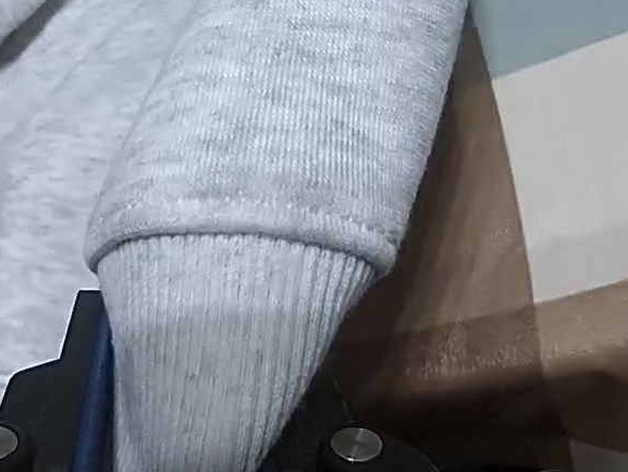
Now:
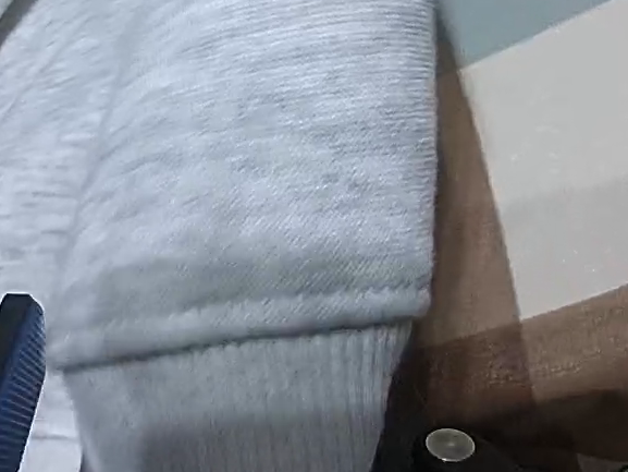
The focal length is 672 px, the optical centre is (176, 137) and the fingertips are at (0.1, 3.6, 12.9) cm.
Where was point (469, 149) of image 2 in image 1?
[496, 153]
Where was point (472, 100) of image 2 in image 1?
[501, 109]
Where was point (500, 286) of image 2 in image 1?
[516, 273]
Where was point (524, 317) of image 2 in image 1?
[537, 301]
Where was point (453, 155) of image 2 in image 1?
[478, 153]
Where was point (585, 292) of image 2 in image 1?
[590, 283]
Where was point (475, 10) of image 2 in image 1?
[506, 28]
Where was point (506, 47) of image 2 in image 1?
[534, 64]
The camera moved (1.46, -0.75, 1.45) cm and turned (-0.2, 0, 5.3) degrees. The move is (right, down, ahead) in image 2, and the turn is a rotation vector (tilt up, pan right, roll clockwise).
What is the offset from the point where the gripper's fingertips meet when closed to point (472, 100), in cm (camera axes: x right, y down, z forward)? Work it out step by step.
Match in image 1: (501, 109)
Lens distortion: too large to triangulate
Estimated depth ≈ 15.3 cm
Right of the camera ≈ 7.2 cm
Down from the camera ≈ -0.9 cm
Offset = (right, down, depth) - fingertips = (7.2, -0.9, 15.3) - (0.1, 3.6, 12.9) = (7.1, -4.5, 2.4) cm
If I closed now, would that point be between the fingertips? no
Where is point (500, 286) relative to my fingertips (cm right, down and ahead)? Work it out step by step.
Match in image 1: (516, 273)
Lens distortion: large, but it mostly cancels out here
Corrected for the turn = (516, 273) rotated by (0.2, 0, -5.3) degrees = (527, 239)
Shift in y = 239 - 286 = -47 px
Pixels from centre = 239 - 137 = 102 px
Depth = (focal length × move down - pixels from centre × move ahead) / shift = (672 × (-0.75) - 102 × 1.45) / (-47) = (-504 - 147.9) / (-47) = -651.9 / (-47) = 13.9 cm
Right of the camera ≈ 7.4 cm
Down from the camera ≈ 3.4 cm
Offset = (right, down, depth) - fingertips = (7.4, 3.4, 13.9) - (0.1, 3.6, 12.9) = (7.3, -0.2, 1.0) cm
If I closed now, would that point be between the fingertips? no
